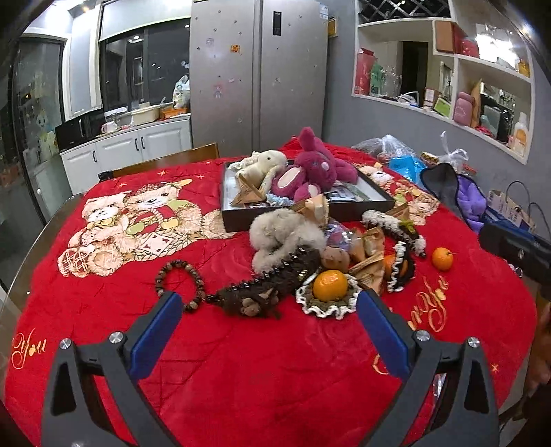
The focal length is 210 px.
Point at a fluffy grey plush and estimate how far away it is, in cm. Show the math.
Position in the image: (282, 234)
Opposite edges: (252, 247), (317, 224)
Size in the image = sqrt((317 - 252)**2 + (247 - 224)**2) = 69 px
Physical size ~ 8.6 cm
Distance from the camera = focal length * physical size / size in the image = 210 * 8.6 / 69 = 26.2 cm
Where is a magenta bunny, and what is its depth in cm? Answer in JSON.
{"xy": [317, 169], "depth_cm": 36.9}
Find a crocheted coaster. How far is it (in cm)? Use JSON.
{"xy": [327, 306], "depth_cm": 20.0}
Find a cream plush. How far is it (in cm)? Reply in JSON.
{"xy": [265, 165], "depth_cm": 37.0}
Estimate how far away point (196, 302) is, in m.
0.207
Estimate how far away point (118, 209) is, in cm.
35.7
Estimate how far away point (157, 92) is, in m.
1.494
